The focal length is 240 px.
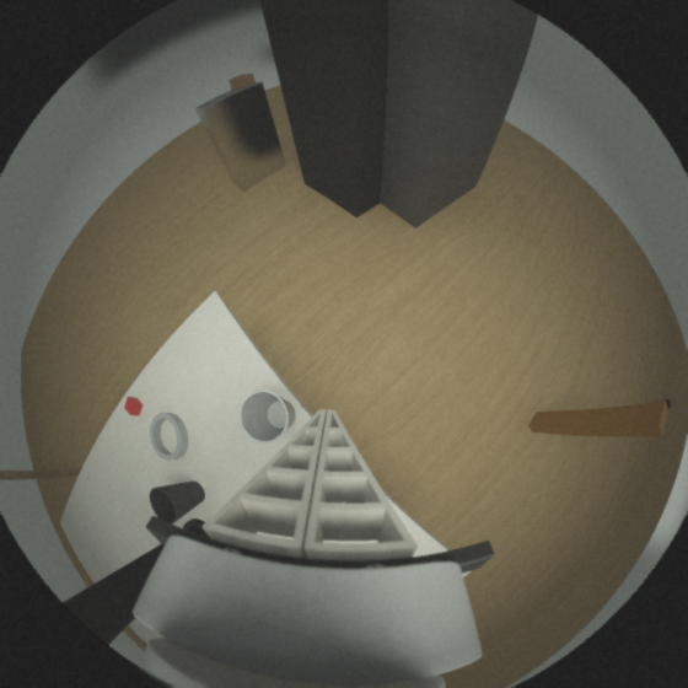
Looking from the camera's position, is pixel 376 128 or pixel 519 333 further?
pixel 519 333

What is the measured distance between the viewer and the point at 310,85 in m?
0.575

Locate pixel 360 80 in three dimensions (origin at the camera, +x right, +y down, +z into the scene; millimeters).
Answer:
(61, -967, 482)

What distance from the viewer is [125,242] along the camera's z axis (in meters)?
1.458

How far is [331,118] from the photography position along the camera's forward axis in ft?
2.320

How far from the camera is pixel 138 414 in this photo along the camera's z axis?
39.3 cm

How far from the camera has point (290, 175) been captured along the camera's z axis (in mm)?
1422

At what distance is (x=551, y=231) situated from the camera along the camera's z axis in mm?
1203

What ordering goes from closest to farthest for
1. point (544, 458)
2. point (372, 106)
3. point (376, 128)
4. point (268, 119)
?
point (372, 106) < point (376, 128) < point (544, 458) < point (268, 119)

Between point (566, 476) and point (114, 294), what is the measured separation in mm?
3483

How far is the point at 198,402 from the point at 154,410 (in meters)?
0.142

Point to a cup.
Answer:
(265, 415)

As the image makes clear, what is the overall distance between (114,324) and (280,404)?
1872 mm

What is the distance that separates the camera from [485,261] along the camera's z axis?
1151 mm

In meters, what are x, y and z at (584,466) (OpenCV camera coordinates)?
(1.502, 0.765, 0.790)

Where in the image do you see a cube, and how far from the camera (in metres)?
(133,406), 0.374 metres

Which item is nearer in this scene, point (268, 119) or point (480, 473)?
point (480, 473)

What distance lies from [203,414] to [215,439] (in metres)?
0.054

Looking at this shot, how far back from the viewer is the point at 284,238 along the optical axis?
1254mm
